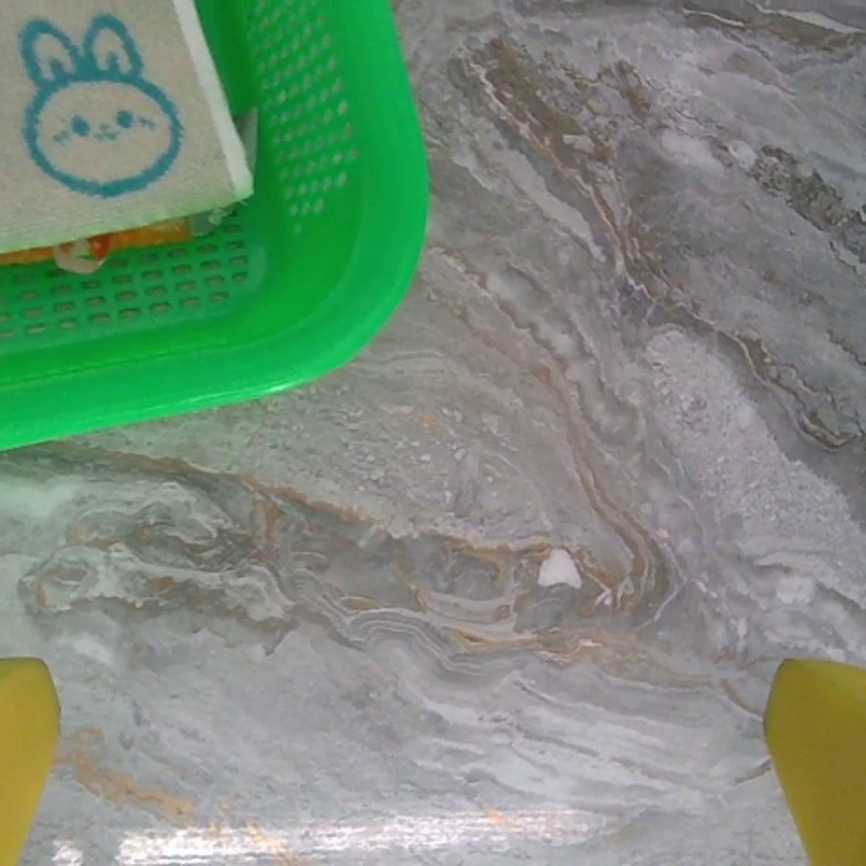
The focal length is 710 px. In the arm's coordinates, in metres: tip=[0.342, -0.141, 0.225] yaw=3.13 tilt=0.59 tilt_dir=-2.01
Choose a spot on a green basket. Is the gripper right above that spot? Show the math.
Green basket: pixel (338, 343)
Where the gripper would land: (276, 562)
Offset right in the image ~ 0.009 m
Offset up in the image ~ 0.071 m
Image right, in the arm's axes = (cos(yaw), sin(yaw)) = (cos(3.13), sin(3.13)) = (-1.000, 0.012)
Image up, in the arm's axes = (-sin(yaw), cos(yaw)) = (-0.012, -1.000)
Move = offset right * image right + offset up * image up = 0.009 * (-1.000, 0.012) + 0.071 * (-0.012, -1.000) = (-0.010, -0.071) m
Goal = tip + move = (0.342, -0.141) + (-0.010, -0.071) = (0.332, -0.212) m
Distance to move = sqrt((-0.010)**2 + (-0.071)**2) = 0.072 m
Lined up (within 0.02 m)? 0.072 >= 0.02, so no
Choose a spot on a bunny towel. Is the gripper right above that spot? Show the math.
Bunny towel: pixel (13, 127)
Where the gripper would land: (276, 562)
Offset right in the image ~ -0.091 m
Offset up in the image ~ 0.146 m
Image right, in the arm's axes = (cos(yaw), sin(yaw)) = (cos(3.13), sin(3.13)) = (-1.000, 0.012)
Image up, in the arm's axes = (-sin(yaw), cos(yaw)) = (-0.012, -1.000)
Move = offset right * image right + offset up * image up = -0.091 * (-1.000, 0.012) + 0.146 * (-0.012, -1.000) = (0.089, -0.147) m
Goal = tip + move = (0.342, -0.141) + (0.089, -0.147) = (0.431, -0.288) m
Distance to move = sqrt(0.089**2 + (-0.147)**2) = 0.172 m
Lined up (within 0.02 m)? 0.172 >= 0.02, so no
